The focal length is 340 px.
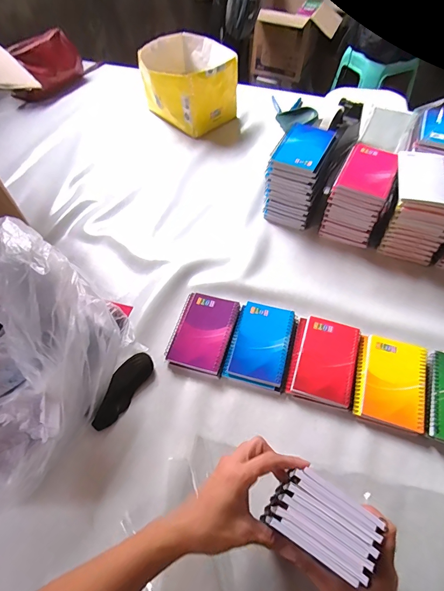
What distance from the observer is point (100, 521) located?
0.42 meters

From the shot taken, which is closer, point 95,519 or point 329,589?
point 329,589

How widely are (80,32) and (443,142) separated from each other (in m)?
1.35

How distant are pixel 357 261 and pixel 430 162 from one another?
20.3 cm

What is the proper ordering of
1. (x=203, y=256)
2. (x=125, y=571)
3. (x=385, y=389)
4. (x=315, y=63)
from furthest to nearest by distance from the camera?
(x=315, y=63) → (x=203, y=256) → (x=385, y=389) → (x=125, y=571)

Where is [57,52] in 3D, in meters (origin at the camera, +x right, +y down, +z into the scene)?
(-0.456, -0.676, 0.946)

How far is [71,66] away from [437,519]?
130.2 centimetres

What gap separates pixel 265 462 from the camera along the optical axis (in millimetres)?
332

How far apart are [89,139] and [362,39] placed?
4.368ft

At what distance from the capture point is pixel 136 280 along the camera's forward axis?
2.053 ft

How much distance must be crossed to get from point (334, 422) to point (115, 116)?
36.01 inches

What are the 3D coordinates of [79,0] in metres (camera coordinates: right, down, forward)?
(-0.523, -1.083, 1.249)

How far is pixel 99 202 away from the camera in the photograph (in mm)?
734

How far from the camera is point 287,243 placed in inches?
26.31

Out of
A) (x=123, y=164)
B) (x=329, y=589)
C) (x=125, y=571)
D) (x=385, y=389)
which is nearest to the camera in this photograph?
(x=125, y=571)

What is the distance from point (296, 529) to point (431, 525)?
8.74 inches

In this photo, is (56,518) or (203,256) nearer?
(56,518)

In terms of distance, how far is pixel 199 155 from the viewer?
2.700 ft

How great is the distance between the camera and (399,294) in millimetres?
608

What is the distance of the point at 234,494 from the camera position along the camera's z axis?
0.31 metres

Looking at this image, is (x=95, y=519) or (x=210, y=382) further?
(x=210, y=382)

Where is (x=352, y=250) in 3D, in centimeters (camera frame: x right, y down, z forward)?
(25.5, -8.8, 66.4)

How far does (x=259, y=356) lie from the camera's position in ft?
1.72
